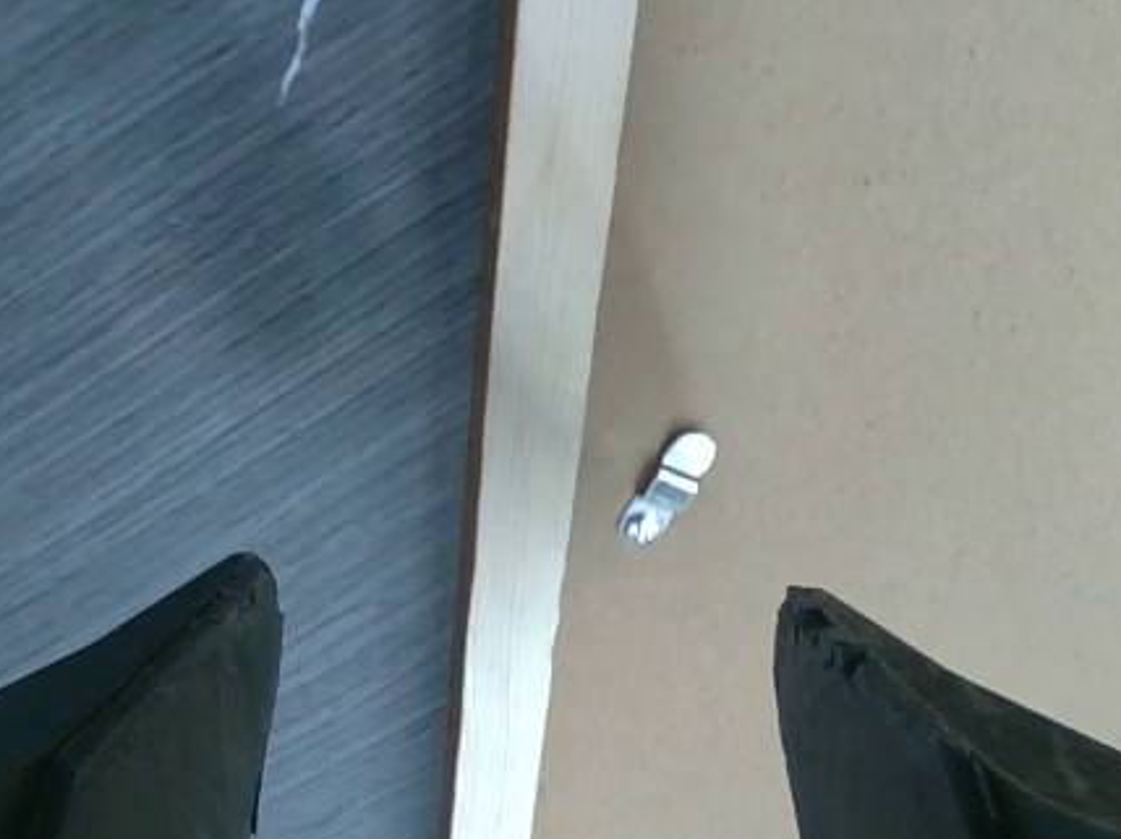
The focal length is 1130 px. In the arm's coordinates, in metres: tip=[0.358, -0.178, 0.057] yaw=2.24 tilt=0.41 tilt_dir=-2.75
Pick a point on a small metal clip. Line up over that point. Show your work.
Small metal clip: at (685, 458)
Going straight down, the gripper lands at: (503, 471)
Error right in the image ≈ 0.030 m
Error up in the image ≈ -0.001 m
Image right, in the arm's axes = (cos(yaw), sin(yaw)) = (cos(2.24), sin(2.24)) = (-0.620, 0.784)
Image up, in the arm's axes = (-sin(yaw), cos(yaw)) = (-0.784, -0.620)
Move = error right × image right + error up × image up = 0.030 × (-0.620, 0.784) + (-0.001) × (-0.784, -0.620) = (-0.018, 0.024) m
New position = tip + move = (0.358, -0.178) + (-0.018, 0.024) = (0.340, -0.154) m
Length of the move = √((-0.018)² + 0.024²) = 0.030 m
Lined up to begin with (within 0.02 m)? 0.030 ≥ 0.02, so no
